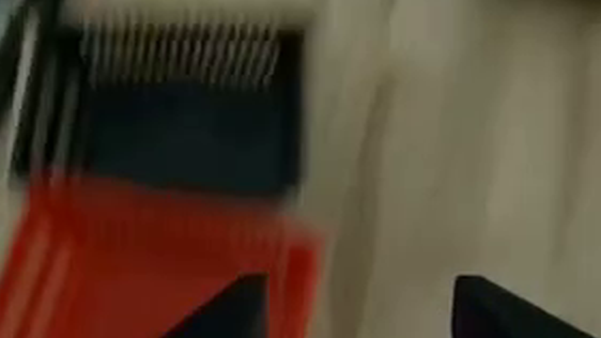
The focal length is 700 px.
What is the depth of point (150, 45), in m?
0.449
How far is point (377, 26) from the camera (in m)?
0.505
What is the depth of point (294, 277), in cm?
36.0
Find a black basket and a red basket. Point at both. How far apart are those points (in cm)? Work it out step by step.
Black basket: at (163, 99), depth: about 44.5 cm
Red basket: at (125, 251), depth: about 39.3 cm
Gap in the image plane: about 9.4 cm
Depth gap = 44.5 - 39.3 = 5.2 cm
Straight-line distance = sqrt(gap in the image plane^2 + depth gap^2) = sqrt(9.4^2 + 5.2^2) = 10.7 cm
